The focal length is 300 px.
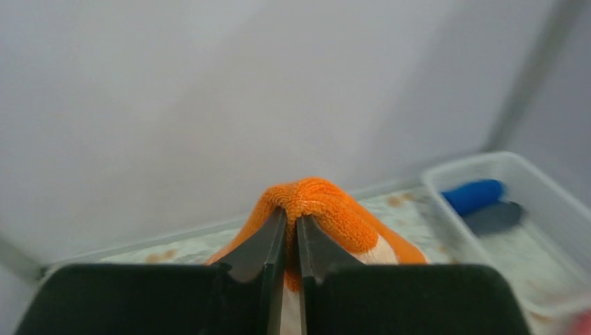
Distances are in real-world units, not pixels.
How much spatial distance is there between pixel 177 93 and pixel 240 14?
0.547 ft

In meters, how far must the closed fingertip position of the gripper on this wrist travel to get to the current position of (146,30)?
0.411

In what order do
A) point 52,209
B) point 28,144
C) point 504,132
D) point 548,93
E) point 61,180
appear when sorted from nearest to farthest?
point 28,144, point 61,180, point 52,209, point 548,93, point 504,132

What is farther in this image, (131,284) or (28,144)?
(28,144)

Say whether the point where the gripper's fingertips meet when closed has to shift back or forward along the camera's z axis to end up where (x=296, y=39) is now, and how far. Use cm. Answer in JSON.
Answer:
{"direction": "forward", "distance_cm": 33.8}

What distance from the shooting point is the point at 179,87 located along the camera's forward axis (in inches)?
19.43

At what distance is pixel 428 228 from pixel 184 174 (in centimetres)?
57.7

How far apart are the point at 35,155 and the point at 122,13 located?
0.307 meters

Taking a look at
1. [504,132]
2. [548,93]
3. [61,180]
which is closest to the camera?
[61,180]

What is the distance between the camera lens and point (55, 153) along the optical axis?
0.521 m

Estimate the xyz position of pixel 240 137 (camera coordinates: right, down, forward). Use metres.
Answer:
(-0.112, -0.066, 0.596)

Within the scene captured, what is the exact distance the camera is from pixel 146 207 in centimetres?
66.8

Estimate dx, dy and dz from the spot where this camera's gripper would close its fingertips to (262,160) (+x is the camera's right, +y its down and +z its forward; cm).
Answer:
(-7.3, -4.1, 50.5)

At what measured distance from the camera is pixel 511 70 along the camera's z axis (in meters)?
0.654

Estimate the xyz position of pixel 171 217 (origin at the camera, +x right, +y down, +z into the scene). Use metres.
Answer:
(-0.299, 0.112, 0.711)

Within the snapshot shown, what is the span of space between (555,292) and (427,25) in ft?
1.938

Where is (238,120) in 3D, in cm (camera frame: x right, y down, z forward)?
(-11.1, -9.4, 56.6)

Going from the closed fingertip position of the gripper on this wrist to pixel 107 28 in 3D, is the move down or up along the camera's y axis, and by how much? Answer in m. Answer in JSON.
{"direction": "up", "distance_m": 0.215}

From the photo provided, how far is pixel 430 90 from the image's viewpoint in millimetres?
635

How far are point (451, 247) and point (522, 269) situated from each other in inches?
5.63

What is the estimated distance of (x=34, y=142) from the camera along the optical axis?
1.633 ft

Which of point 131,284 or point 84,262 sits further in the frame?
point 84,262

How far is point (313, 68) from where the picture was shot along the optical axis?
0.531 m

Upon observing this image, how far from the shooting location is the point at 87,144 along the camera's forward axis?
524mm

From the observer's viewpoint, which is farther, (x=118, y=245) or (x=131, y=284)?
(x=118, y=245)

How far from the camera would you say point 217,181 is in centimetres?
66.6

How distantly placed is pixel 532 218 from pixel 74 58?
3.150ft
